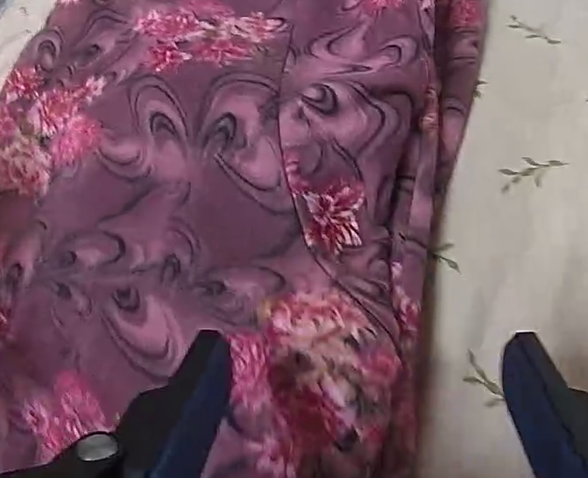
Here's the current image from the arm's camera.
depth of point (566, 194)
0.168 m
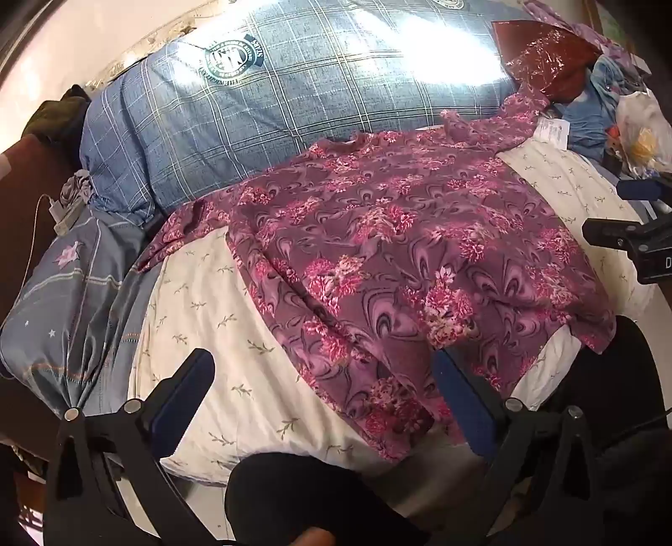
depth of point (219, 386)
0.225 m
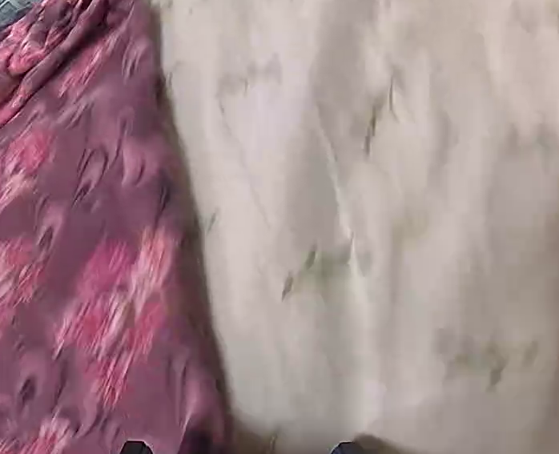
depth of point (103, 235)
0.195 m
